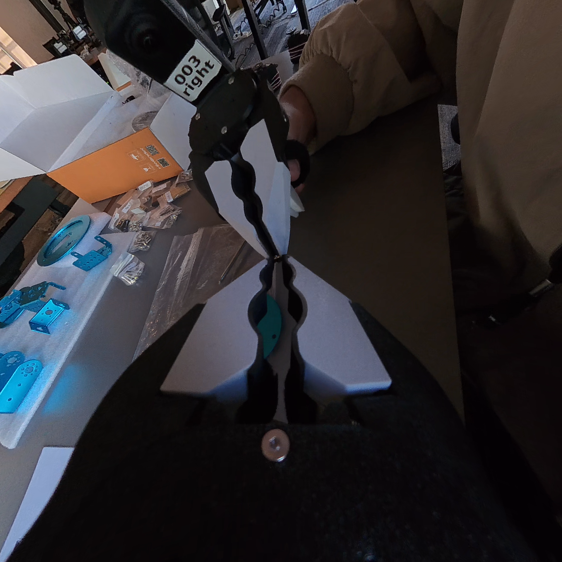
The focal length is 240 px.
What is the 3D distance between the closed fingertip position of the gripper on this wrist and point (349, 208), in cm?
14.8

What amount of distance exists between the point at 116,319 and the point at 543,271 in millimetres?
444

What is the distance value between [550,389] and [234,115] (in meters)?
0.301

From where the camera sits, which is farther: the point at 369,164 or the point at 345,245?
the point at 369,164

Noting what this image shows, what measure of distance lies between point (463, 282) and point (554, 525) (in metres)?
0.176

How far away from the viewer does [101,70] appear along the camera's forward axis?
7.768ft

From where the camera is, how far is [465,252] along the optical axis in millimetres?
219

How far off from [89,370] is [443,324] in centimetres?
38.2

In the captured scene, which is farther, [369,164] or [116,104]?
[116,104]

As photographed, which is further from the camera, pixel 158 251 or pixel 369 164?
pixel 158 251

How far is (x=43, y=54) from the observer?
4.448 meters

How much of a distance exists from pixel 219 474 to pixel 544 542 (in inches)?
9.56

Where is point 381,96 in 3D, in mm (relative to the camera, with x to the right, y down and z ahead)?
(118, -217, 277)

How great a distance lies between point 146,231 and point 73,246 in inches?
5.51

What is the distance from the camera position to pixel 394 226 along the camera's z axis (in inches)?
9.09

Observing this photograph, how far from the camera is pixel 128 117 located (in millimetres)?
524

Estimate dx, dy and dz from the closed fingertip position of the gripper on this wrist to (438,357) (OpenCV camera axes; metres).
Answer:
(0.113, 0.069, 0.017)

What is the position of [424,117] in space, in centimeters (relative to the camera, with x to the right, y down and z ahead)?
(17.3, -19.8, 28.5)

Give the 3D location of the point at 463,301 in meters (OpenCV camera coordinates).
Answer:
(0.161, 0.018, 0.207)

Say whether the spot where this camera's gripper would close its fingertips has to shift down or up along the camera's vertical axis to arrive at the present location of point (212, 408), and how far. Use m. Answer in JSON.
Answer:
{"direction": "down", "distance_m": 0.047}

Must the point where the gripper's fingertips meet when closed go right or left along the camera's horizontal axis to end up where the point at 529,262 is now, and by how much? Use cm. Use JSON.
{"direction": "right", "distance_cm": 19.6}

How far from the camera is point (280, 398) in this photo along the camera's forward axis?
19.4 centimetres

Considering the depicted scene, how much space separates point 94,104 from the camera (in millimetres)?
615

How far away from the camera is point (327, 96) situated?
0.261 m

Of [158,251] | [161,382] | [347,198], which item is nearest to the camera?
[161,382]

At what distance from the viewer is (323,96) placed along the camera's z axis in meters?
0.260

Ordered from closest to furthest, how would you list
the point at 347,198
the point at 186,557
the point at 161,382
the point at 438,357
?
1. the point at 186,557
2. the point at 161,382
3. the point at 438,357
4. the point at 347,198
